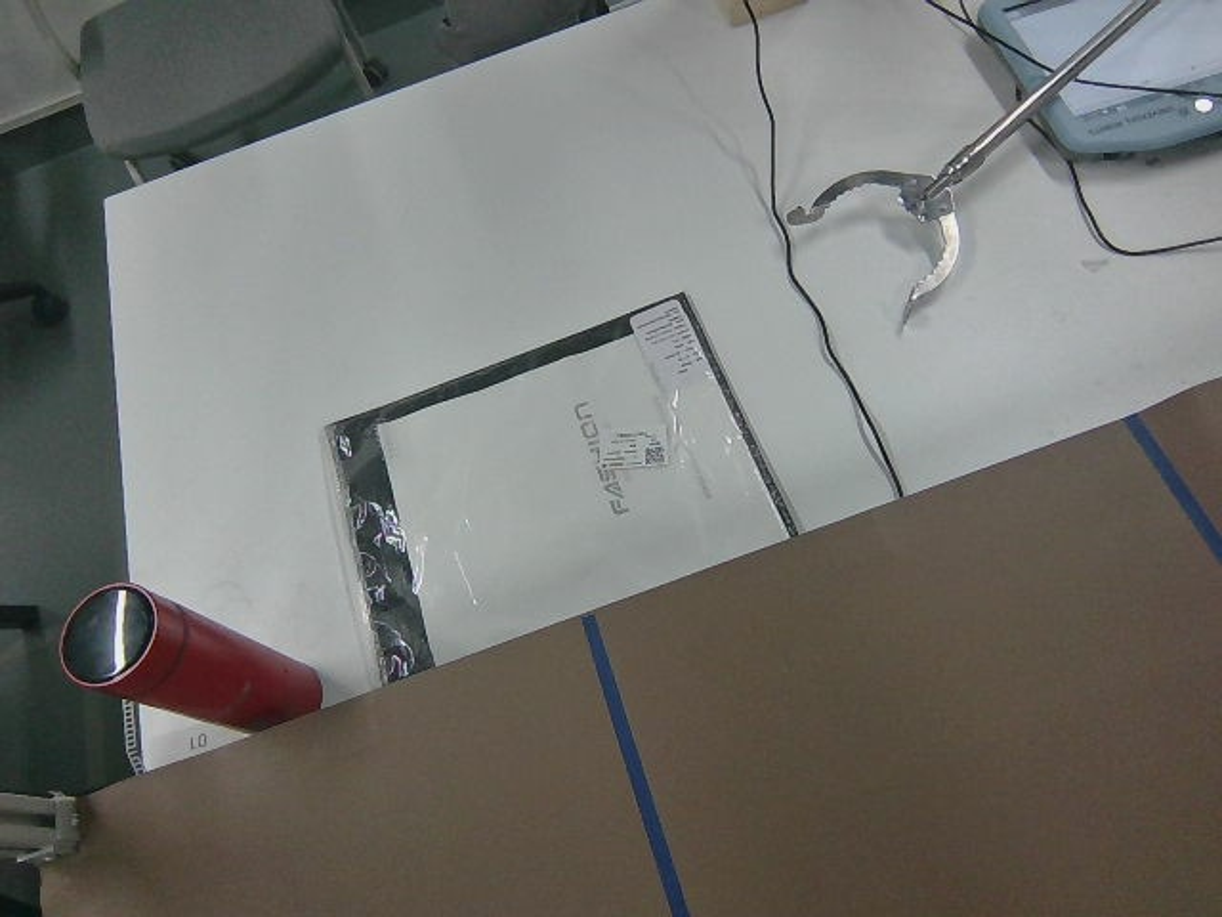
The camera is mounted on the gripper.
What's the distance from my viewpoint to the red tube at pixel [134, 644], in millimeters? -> 522
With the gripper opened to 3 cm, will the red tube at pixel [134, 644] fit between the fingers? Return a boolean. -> false
